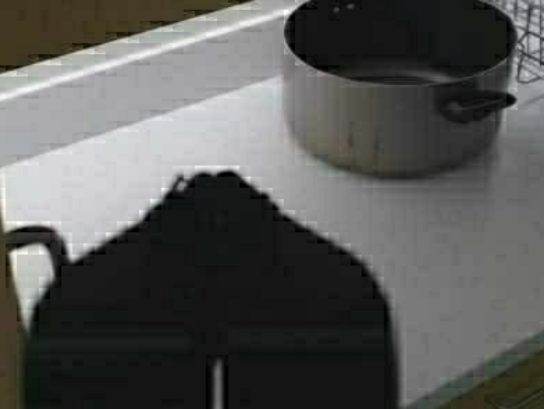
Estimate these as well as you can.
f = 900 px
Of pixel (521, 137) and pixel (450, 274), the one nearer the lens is pixel (450, 274).
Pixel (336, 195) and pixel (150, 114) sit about 28.1 centimetres from each other.
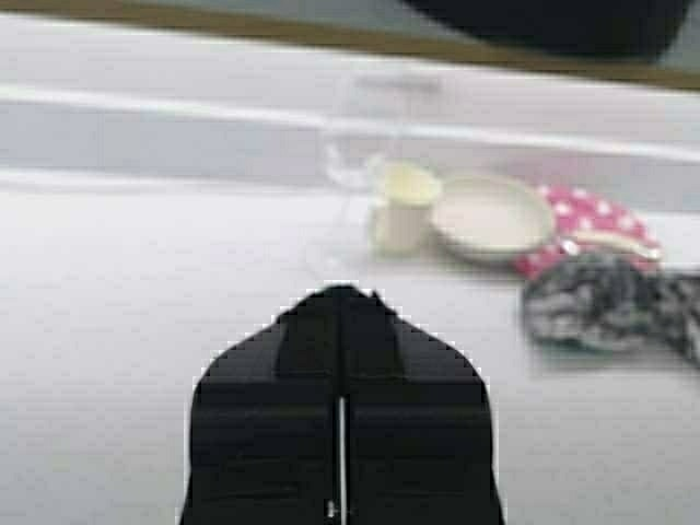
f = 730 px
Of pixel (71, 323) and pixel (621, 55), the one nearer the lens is pixel (621, 55).
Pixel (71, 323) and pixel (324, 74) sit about 38.0 centimetres from each other.
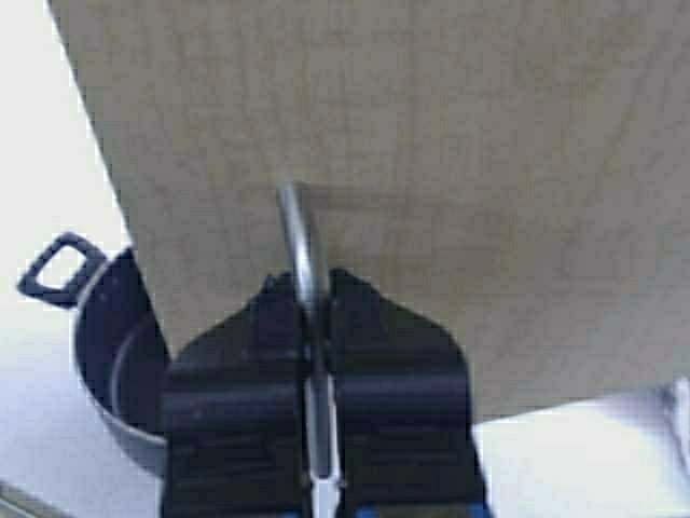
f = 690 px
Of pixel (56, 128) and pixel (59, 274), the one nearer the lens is pixel (59, 274).
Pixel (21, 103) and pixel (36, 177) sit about 15.4 centimetres from each other.
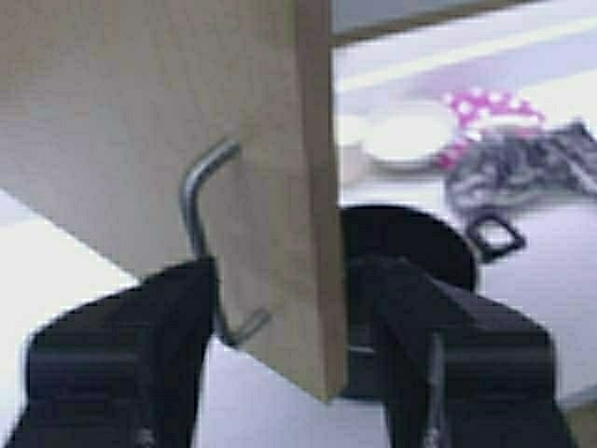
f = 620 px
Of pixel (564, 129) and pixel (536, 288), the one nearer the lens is pixel (536, 288).
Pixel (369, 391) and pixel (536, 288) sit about 26.5 centimetres from each other.
